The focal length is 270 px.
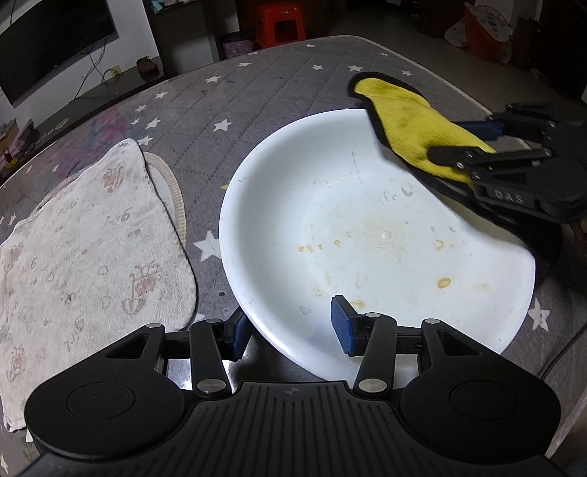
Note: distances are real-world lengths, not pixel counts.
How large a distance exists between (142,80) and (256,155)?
1707 millimetres

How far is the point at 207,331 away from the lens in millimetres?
91

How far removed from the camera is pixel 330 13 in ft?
8.97

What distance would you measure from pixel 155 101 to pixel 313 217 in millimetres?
340

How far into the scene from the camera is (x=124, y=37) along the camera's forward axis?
1278 mm

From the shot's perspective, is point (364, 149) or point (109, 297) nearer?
point (109, 297)

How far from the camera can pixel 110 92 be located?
1.30 meters

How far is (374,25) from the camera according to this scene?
2.52 metres

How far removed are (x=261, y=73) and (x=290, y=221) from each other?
0.29 m

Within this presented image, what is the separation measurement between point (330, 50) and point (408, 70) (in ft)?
0.47

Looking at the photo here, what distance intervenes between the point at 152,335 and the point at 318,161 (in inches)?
7.21

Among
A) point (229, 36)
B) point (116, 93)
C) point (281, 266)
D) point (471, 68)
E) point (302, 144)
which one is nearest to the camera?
point (281, 266)

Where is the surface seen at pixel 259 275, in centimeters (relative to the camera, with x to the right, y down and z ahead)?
(-1.9, 2.0, 15.6)

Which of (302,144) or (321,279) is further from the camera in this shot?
(302,144)

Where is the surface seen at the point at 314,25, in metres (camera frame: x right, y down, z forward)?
(0.201, -1.898, 1.861)

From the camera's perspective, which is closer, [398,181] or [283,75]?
[398,181]

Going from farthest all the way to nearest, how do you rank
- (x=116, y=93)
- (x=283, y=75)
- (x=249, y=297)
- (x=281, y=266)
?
(x=116, y=93) → (x=283, y=75) → (x=281, y=266) → (x=249, y=297)

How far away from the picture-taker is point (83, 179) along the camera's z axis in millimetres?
267

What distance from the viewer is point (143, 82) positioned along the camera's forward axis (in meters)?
1.28

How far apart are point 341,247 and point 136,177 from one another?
0.22 metres

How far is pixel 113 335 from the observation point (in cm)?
16.9

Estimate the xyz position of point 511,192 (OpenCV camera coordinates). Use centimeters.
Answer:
(13.2, -2.9, 12.3)

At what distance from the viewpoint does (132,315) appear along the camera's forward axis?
0.18 m
